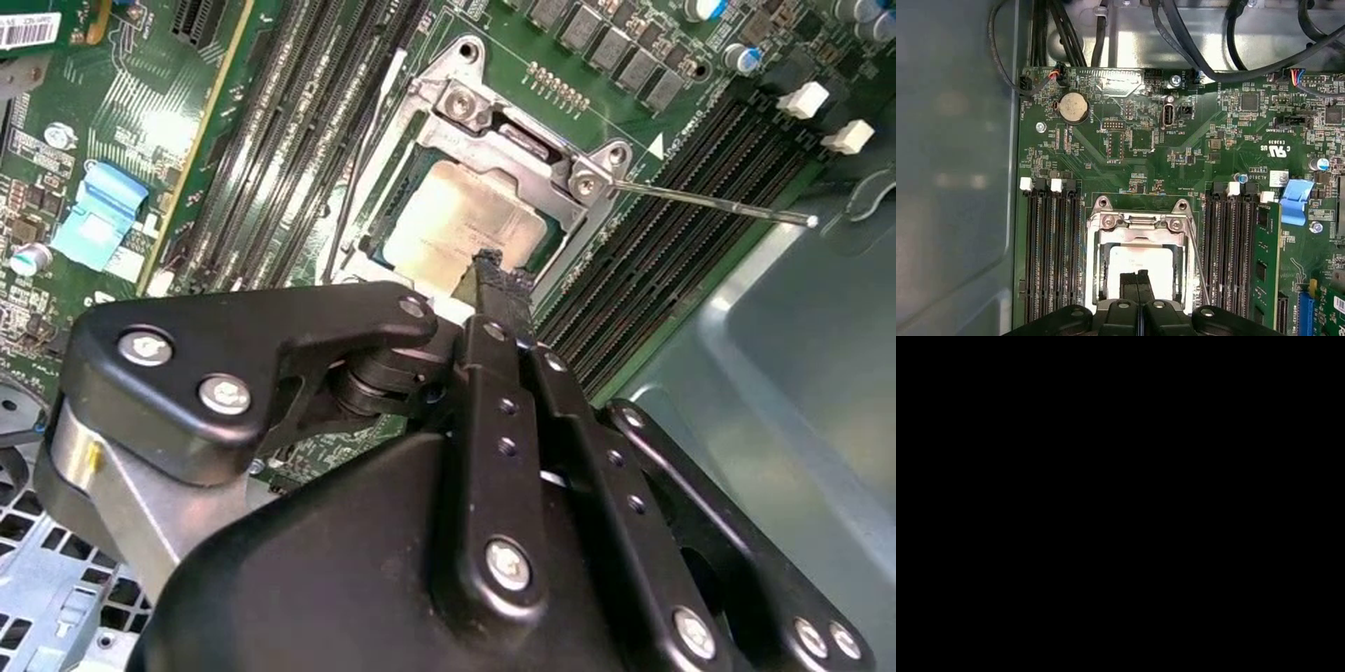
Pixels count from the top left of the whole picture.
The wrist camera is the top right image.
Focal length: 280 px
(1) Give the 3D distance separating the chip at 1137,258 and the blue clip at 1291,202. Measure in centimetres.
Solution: 11.2 cm
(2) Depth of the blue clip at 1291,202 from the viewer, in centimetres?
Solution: 18.8 cm
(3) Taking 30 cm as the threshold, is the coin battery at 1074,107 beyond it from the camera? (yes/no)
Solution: No
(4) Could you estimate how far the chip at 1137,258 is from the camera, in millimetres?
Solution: 188 mm
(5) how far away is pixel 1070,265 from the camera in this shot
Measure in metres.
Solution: 0.196 m
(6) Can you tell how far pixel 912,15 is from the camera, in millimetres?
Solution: 105 mm
